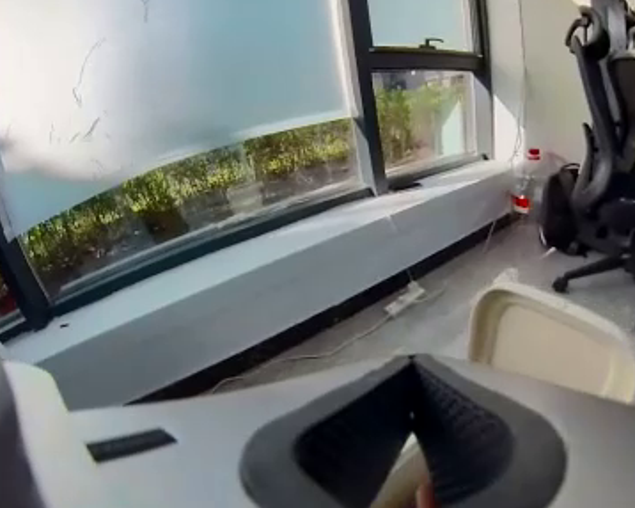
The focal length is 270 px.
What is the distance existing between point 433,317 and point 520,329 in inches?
32.25

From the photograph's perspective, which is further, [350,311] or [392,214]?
[350,311]

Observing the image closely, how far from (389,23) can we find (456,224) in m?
1.07

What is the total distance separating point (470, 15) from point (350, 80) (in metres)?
0.92

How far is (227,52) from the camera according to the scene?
92.6 cm

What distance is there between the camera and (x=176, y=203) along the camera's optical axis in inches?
44.53

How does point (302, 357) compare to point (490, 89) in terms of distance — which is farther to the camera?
point (490, 89)

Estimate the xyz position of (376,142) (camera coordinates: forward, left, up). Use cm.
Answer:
(114.8, -25.2, 51.2)

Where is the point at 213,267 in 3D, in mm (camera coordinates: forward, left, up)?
(1022, 379, -51)

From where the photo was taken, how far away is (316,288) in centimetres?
104.2

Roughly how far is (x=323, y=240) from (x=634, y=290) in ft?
4.31

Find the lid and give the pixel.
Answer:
(550, 343)

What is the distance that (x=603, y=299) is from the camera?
0.65 meters

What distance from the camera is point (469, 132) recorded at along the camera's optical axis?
4.700ft

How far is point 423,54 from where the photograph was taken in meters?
1.06

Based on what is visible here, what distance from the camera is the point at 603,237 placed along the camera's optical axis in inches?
30.46

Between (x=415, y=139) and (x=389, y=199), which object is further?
(x=415, y=139)

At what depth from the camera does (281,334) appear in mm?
1072
